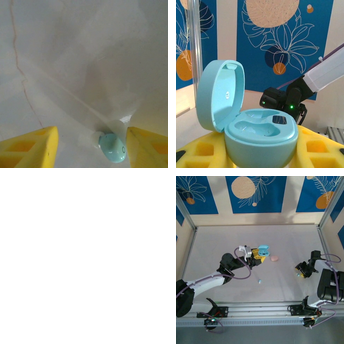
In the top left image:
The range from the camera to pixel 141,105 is 8.1cm.
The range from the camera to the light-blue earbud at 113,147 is 9.4cm.
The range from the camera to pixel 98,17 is 6.9cm.
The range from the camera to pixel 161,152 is 6.8cm.
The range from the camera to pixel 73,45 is 8.4cm.
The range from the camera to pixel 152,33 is 6.2cm.
